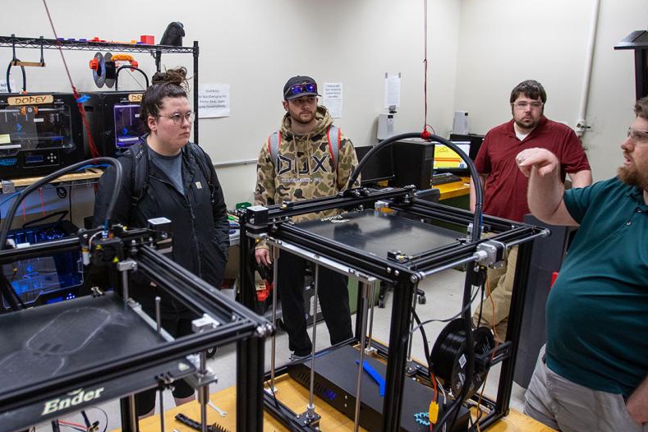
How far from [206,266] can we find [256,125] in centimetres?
171

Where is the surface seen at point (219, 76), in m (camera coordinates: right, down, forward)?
(-0.68, -0.90, 3.25)

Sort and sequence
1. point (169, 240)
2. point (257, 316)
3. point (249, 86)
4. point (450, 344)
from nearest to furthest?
point (257, 316) < point (169, 240) < point (450, 344) < point (249, 86)

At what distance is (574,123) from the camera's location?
4.22 meters

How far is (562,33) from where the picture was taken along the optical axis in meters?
4.20

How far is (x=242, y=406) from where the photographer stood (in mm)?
700

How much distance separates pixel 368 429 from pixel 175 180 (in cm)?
115

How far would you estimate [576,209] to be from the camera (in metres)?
1.51

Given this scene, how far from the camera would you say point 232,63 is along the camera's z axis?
10.8ft

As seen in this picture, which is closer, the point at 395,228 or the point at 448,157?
the point at 395,228

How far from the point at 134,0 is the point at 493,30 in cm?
318

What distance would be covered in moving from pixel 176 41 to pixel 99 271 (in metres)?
1.73

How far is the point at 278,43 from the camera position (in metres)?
3.51

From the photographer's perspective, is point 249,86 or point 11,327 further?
point 249,86

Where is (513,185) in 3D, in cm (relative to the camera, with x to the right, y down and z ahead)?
(97, -17, 280)

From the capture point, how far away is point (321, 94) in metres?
3.93

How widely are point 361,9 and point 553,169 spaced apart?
9.93 feet

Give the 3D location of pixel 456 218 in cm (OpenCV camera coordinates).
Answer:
(31, 0, 128)

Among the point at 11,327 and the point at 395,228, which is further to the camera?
the point at 395,228

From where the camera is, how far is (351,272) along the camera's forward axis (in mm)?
965

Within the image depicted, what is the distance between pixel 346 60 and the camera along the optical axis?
158 inches

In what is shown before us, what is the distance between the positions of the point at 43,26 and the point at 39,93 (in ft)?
1.97

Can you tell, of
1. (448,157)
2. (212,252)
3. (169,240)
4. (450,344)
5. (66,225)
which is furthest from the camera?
(448,157)
